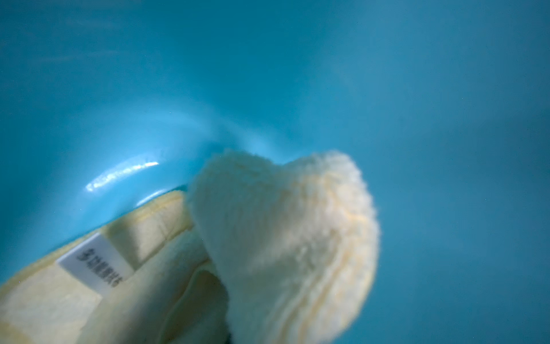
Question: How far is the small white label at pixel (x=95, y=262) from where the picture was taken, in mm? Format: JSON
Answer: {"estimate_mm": 95}

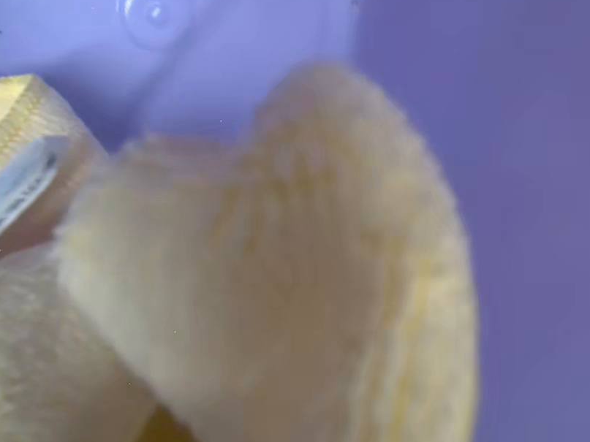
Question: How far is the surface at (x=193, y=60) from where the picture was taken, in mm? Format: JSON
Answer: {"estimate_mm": 193}

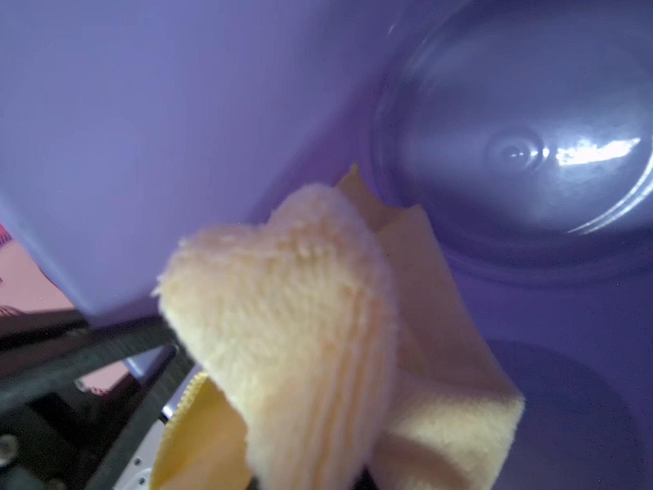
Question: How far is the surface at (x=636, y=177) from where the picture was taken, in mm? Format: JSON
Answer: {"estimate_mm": 158}

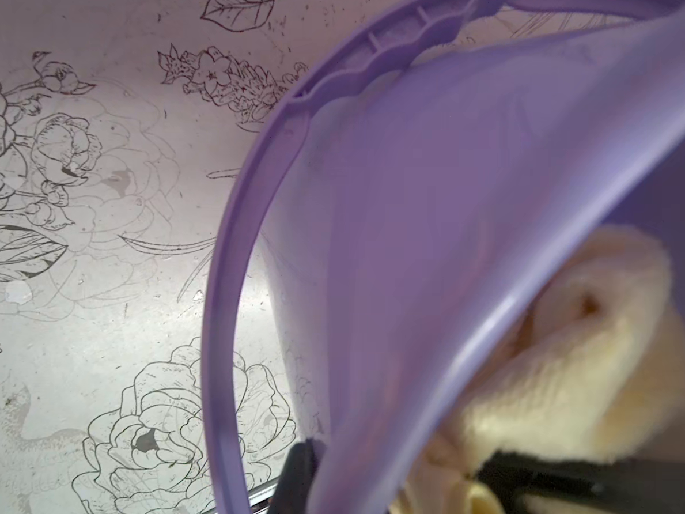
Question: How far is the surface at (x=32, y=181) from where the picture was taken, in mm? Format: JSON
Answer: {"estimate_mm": 184}

